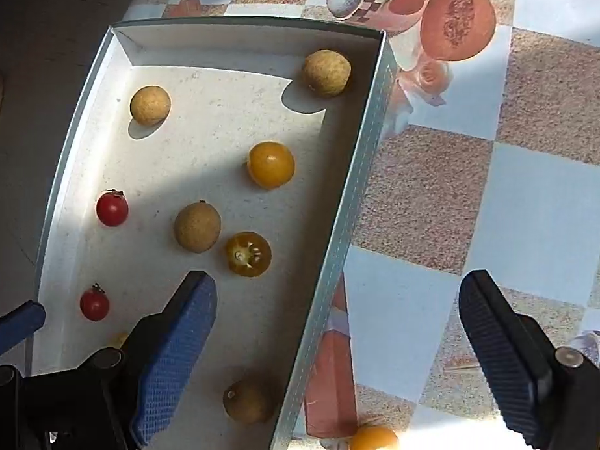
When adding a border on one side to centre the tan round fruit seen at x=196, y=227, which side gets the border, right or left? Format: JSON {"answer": "left"}
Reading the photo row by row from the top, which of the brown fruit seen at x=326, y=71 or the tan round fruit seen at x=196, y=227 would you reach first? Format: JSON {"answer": "the brown fruit"}
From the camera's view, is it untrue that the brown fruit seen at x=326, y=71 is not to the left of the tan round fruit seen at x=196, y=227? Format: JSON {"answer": "no"}
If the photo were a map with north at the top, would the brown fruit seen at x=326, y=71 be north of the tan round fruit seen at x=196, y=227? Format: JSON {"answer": "yes"}
